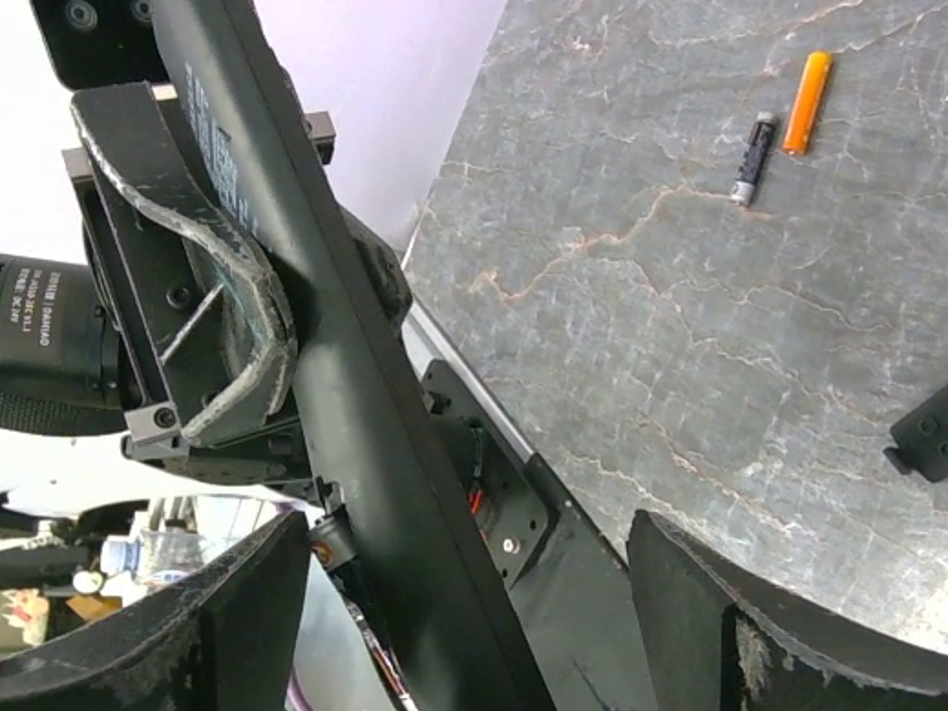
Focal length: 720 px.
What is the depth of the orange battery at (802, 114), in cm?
30.6
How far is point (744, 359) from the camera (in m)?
0.336
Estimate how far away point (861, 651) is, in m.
0.077
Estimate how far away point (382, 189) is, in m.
0.676
